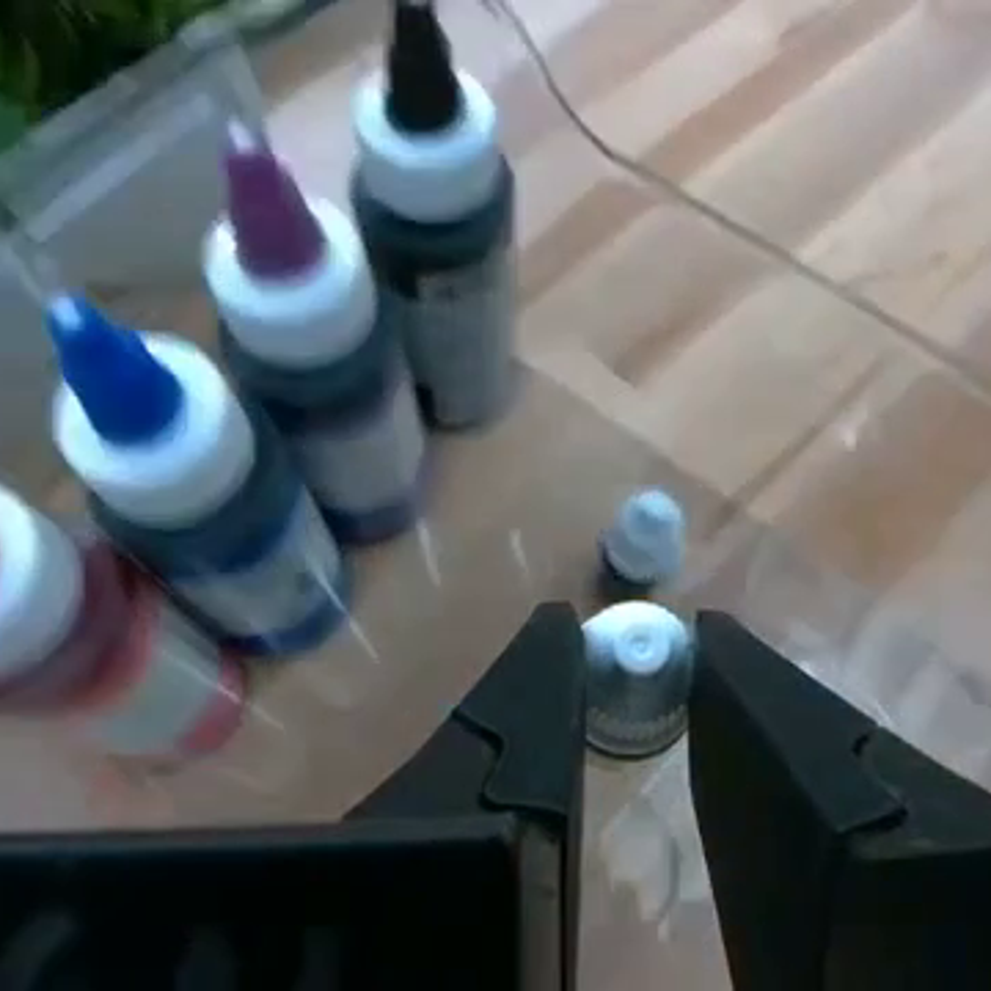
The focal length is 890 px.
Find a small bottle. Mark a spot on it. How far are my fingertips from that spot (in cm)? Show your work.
Where the fingertips would meet: at (659, 659), depth: about 11.0 cm
Small bottle: at (199, 499), depth: about 14.8 cm
Ahead = object depth - fingertip depth = 14.8 - 11.0 = 3.8 cm
Right of the fingertips: about -7.3 cm
Down from the fingertips: about -2.0 cm
Distance = sqrt(ahead^2 + right^2 + down^2) = sqrt(3.8^2 + (-7.3)^2 + (-2.0)^2) = 8.5 cm
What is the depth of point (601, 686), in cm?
9.7
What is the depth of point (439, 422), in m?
0.250
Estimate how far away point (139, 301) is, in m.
0.265
